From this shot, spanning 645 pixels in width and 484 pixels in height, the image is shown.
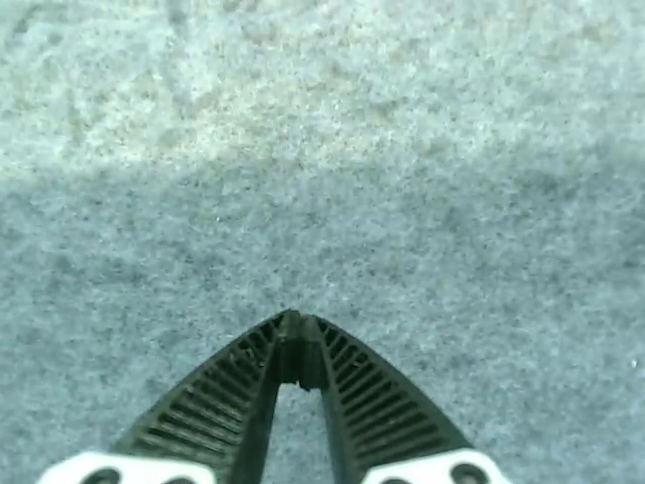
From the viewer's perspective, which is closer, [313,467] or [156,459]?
[156,459]

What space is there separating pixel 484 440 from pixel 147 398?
9.4 cm

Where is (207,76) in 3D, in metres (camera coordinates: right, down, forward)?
(-0.041, -0.054, 0.147)

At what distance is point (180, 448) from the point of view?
0.080 metres

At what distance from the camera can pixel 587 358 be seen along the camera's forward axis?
12.6 cm

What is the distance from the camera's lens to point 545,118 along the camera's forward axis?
0.443ft

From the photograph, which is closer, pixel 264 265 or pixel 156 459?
pixel 156 459

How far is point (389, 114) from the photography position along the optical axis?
0.459ft

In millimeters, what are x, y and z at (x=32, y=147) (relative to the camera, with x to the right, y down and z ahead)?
(-98, -31, 148)

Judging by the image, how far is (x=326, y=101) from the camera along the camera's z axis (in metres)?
0.142

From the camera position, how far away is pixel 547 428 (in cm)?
12.4

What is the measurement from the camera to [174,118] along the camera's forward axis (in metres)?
0.146

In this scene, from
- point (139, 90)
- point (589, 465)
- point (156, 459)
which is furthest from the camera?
point (139, 90)

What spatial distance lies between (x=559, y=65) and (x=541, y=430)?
106 mm

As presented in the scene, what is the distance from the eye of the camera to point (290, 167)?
0.141 meters

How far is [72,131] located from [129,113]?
2.0cm

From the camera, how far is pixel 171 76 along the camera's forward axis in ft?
0.486

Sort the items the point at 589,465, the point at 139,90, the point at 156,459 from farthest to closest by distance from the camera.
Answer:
the point at 139,90, the point at 589,465, the point at 156,459

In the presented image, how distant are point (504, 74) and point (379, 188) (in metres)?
0.051

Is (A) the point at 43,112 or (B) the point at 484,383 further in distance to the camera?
(A) the point at 43,112

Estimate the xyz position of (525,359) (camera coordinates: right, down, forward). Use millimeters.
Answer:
(53, 33, 128)
